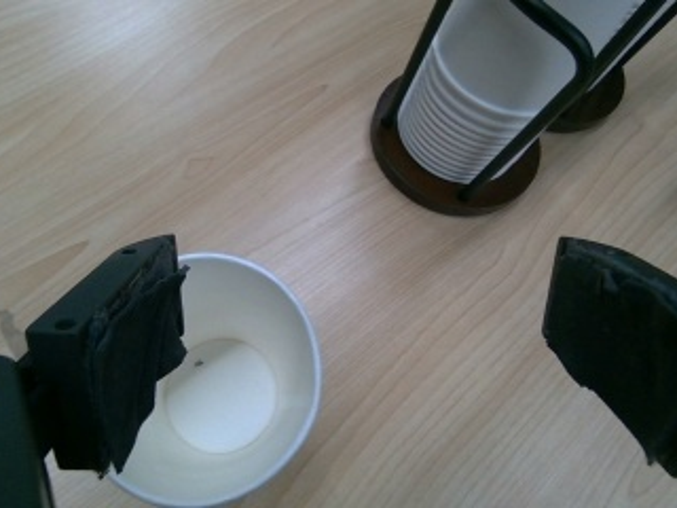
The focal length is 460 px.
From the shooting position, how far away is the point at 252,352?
0.230m

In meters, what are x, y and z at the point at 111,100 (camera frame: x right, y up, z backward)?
(-0.141, 0.095, -0.276)

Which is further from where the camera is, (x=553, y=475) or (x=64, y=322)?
(x=553, y=475)

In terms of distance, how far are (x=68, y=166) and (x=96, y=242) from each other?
0.052m

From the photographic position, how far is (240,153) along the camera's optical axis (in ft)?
0.900

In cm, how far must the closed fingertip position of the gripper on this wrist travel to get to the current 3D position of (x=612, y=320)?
5.4

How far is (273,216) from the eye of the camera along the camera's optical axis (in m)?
0.262

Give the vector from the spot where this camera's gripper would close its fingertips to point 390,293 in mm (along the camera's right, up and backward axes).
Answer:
(24, -14, -141)

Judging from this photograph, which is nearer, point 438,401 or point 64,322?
point 64,322

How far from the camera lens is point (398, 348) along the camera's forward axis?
24.4 centimetres

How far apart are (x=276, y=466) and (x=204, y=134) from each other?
0.679 ft

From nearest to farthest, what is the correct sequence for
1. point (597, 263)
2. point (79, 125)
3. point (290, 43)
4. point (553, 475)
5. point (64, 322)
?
point (64, 322) → point (597, 263) → point (553, 475) → point (79, 125) → point (290, 43)

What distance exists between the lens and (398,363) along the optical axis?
0.791 feet

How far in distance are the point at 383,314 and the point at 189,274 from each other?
12.0cm

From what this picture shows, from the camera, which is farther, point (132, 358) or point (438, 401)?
point (438, 401)

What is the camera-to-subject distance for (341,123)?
29.4 cm

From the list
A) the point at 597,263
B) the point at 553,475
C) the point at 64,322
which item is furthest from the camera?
the point at 553,475

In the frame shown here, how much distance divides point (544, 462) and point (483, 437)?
0.108ft

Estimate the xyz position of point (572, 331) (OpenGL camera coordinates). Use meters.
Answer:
(0.048, -0.016, -0.096)

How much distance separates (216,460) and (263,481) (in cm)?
8.5

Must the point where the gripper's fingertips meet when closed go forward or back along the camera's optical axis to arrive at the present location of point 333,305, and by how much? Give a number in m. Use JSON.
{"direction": "forward", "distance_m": 0.134}

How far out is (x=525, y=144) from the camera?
21.4 cm

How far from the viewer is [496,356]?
0.251 metres

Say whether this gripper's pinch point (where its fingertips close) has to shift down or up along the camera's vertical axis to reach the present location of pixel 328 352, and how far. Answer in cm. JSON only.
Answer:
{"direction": "down", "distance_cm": 4.3}

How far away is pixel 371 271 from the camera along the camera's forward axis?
25.8 cm

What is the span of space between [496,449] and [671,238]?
182 mm

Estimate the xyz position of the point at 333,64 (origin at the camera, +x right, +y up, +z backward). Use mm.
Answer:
(-4, 128, -311)
